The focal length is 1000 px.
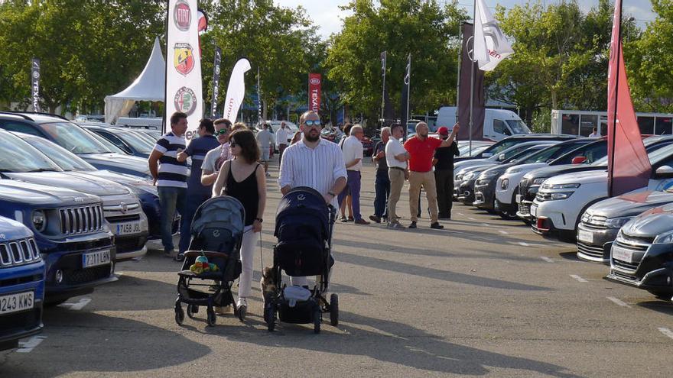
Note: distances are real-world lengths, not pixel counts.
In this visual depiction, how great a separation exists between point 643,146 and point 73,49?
45.6 meters

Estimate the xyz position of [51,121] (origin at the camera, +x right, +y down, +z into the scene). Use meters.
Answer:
(-4.26, -1.01, 14.95)

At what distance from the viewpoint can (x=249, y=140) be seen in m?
9.21

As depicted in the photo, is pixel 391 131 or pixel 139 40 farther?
pixel 139 40

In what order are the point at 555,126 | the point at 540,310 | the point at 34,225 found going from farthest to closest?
the point at 555,126
the point at 540,310
the point at 34,225

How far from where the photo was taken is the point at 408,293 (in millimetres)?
10812

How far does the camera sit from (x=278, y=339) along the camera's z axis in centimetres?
826

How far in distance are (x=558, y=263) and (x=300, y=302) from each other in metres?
6.39

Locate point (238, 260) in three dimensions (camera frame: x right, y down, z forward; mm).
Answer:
(-868, 628, 8828)

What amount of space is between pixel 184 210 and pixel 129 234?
5.15ft

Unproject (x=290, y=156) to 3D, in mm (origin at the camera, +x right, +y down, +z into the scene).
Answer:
(-431, -306, 9312)

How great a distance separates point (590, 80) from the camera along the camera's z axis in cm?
6681

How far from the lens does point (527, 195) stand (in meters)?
17.1

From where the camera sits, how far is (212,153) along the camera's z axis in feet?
36.5

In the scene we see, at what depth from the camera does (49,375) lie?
22.4ft

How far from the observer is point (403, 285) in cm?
1135

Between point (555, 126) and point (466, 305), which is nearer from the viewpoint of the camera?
point (466, 305)

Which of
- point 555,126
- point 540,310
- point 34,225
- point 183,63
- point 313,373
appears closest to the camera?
point 313,373

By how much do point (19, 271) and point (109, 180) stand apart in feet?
17.7

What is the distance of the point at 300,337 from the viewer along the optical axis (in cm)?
838

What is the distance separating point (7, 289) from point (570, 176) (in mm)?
10603

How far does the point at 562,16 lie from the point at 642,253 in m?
61.0

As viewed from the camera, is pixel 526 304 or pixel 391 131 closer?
pixel 526 304
